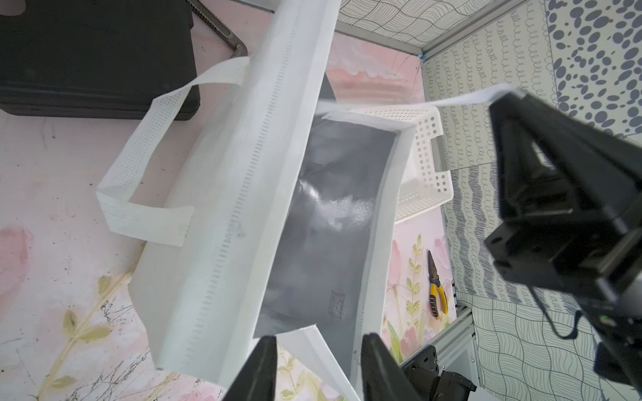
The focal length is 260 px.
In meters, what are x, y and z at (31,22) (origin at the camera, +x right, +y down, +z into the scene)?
(-0.275, -0.158, 0.242)

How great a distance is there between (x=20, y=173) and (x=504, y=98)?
452 mm

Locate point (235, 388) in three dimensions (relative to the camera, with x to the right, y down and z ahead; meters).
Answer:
(-0.023, 0.048, 0.068)

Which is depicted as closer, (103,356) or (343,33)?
(103,356)

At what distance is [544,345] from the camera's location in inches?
25.31

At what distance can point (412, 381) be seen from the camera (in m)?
0.549

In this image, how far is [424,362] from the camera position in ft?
2.036

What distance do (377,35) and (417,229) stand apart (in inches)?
18.47

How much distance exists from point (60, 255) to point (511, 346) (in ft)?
3.187

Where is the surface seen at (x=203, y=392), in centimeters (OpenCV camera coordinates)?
(-16.4, 25.1, 35.4)

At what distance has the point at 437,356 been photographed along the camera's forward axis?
2.179ft

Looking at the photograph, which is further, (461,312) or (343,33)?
(461,312)

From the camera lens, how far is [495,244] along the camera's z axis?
17.8 cm

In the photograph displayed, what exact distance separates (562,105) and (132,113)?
0.802 metres

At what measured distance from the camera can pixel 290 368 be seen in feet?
1.411

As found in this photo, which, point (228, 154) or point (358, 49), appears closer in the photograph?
point (228, 154)

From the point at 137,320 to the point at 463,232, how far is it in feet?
2.628

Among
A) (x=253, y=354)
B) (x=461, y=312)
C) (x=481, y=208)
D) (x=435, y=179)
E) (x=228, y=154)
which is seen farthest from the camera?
(x=461, y=312)

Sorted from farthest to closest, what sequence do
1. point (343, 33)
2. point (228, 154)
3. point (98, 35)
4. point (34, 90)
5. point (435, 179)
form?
point (435, 179), point (343, 33), point (98, 35), point (34, 90), point (228, 154)

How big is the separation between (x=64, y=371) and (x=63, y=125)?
0.259 m

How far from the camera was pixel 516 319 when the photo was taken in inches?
26.96

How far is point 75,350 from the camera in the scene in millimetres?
285

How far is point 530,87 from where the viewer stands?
606mm
